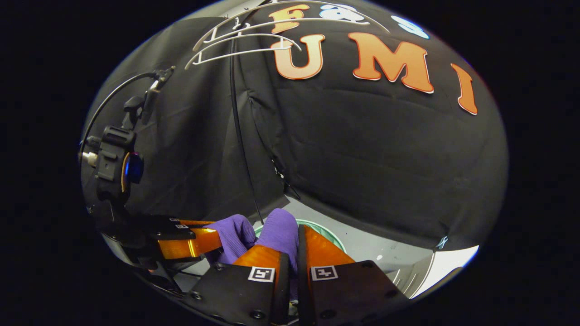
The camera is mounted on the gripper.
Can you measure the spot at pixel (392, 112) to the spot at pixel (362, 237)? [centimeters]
About 89.0 cm
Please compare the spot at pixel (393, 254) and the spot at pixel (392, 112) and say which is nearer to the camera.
The spot at pixel (392, 112)
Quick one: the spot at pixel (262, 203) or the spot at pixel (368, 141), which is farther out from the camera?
The spot at pixel (262, 203)
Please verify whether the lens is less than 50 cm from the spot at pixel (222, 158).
No
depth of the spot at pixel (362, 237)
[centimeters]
About 80.2 cm
